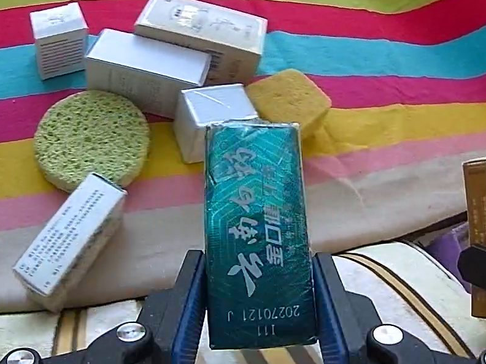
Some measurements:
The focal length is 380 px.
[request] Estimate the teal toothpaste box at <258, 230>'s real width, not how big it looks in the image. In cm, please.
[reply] roughly 2.9 centimeters
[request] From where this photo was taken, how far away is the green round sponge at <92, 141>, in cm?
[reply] Depth: 22.6 centimeters.
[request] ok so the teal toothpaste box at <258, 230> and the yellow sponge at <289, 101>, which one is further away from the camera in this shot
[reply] I'd go with the yellow sponge.
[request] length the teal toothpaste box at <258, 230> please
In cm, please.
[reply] About 6.8 centimeters.
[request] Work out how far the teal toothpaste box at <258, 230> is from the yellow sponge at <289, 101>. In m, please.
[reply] Looks like 0.177 meters.
